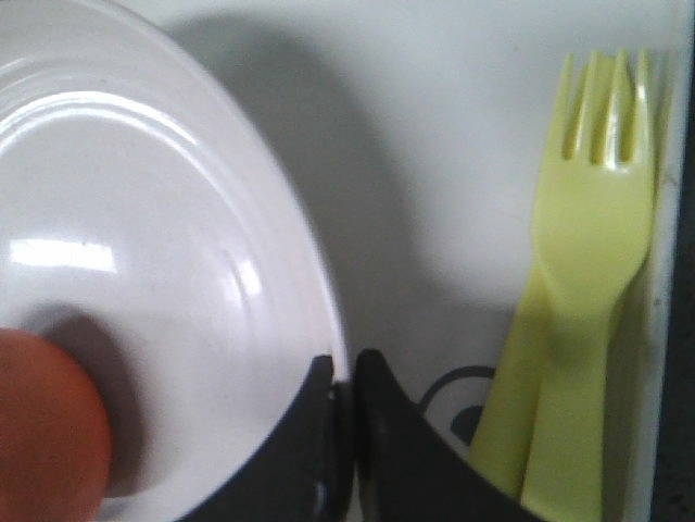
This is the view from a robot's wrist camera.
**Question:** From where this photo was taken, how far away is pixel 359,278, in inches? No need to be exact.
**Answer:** 6 inches

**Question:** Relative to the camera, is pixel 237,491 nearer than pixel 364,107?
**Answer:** yes

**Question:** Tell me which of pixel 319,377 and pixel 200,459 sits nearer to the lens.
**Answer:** pixel 319,377

